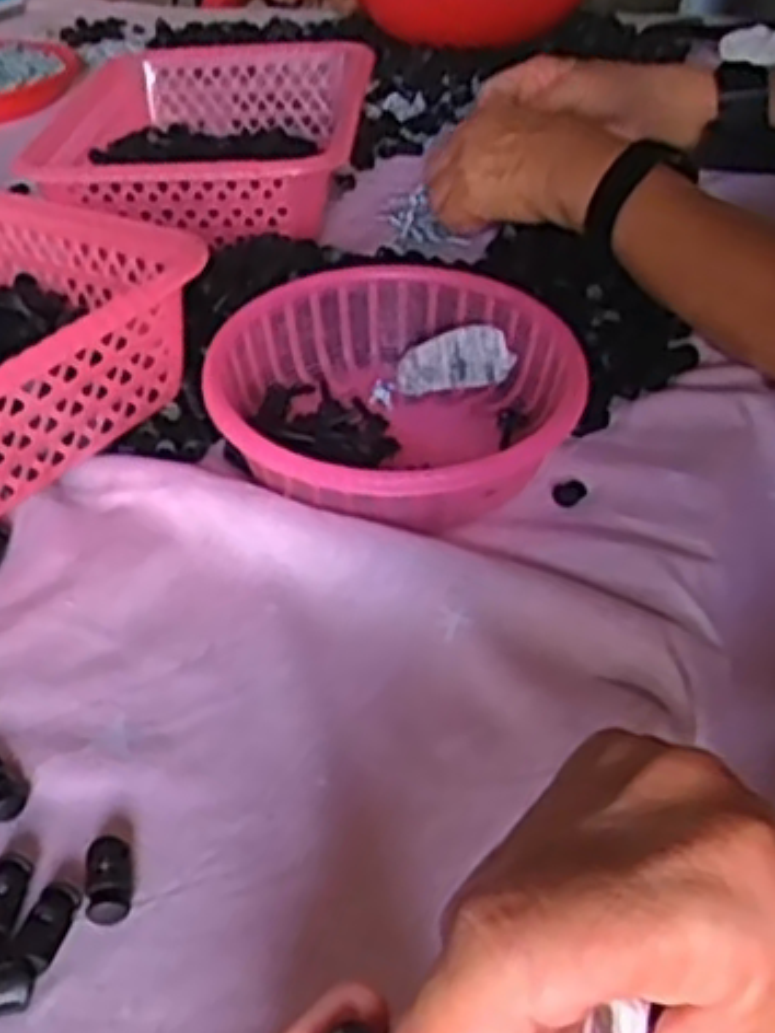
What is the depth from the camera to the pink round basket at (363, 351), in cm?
57.3
